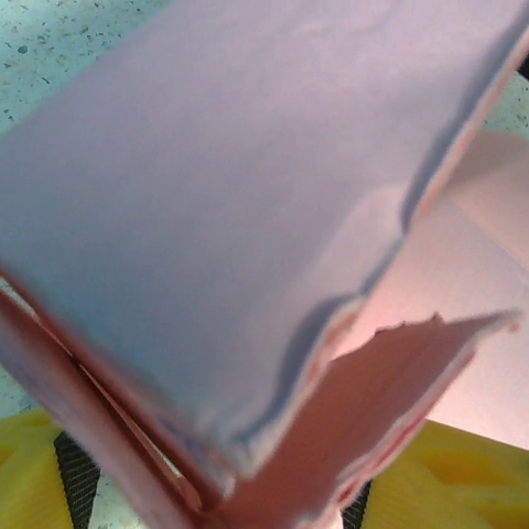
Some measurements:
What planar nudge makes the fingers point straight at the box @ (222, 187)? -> right by 0.0 centimetres; up by 6.2 centimetres
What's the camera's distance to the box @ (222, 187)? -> ~3.6 centimetres
